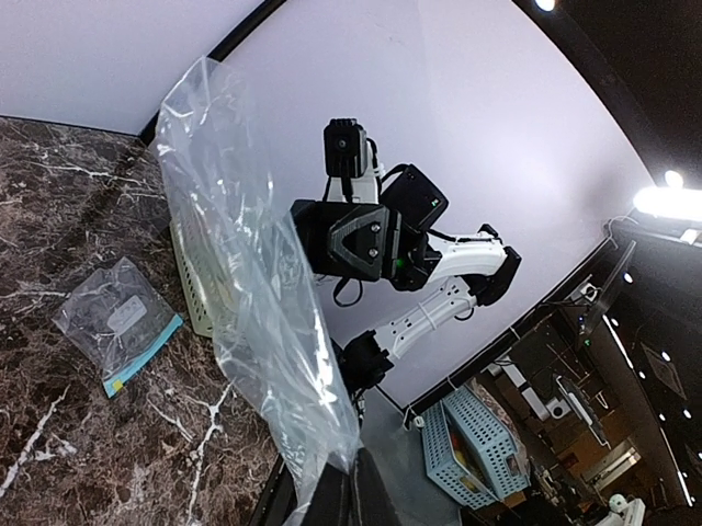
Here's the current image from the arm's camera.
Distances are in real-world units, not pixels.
Please compute the straight-line distance between pixel (471, 373) and pixel (531, 490). 288.0 cm
the depth at pixel (343, 90)? 82.1 cm
Which is farther out, pixel (471, 373) or pixel (46, 41)? Pixel (471, 373)
From pixel (318, 190), how far is pixel (46, 41)? 66.2 cm
